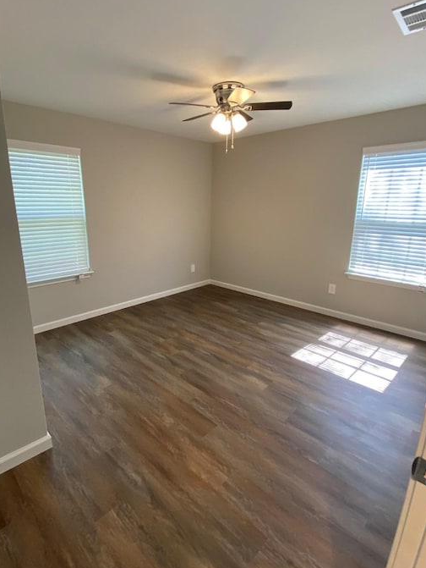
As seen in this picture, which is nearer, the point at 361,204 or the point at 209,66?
the point at 209,66

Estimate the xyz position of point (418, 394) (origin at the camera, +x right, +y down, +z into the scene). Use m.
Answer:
(1.65, 0.88, 2.55)

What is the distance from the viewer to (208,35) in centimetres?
168

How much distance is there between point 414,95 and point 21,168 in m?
3.91

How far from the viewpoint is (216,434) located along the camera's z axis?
6.69ft

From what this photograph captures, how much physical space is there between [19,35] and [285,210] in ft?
11.3

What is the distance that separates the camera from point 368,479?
1.80m

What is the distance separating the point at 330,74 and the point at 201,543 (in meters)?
3.08

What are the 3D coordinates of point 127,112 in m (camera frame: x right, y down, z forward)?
(-0.96, -1.92, 3.12)

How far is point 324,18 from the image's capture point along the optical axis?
5.11ft

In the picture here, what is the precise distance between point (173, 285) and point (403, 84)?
12.1ft

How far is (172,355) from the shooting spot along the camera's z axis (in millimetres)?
2963

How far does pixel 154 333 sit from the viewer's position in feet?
11.3

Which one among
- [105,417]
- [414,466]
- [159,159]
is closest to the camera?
[414,466]

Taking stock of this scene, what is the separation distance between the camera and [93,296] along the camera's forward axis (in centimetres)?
381

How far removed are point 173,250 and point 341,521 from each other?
380 centimetres

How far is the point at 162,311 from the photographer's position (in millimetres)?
4088

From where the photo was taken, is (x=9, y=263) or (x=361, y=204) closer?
(x=9, y=263)

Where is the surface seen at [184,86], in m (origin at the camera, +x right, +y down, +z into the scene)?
(-0.25, -1.68, 2.41)

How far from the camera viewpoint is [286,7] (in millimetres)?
1457

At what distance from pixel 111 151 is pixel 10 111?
1121 millimetres

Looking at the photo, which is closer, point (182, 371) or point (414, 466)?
point (414, 466)

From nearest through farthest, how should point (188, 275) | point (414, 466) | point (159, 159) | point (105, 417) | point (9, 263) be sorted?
point (414, 466)
point (9, 263)
point (105, 417)
point (159, 159)
point (188, 275)
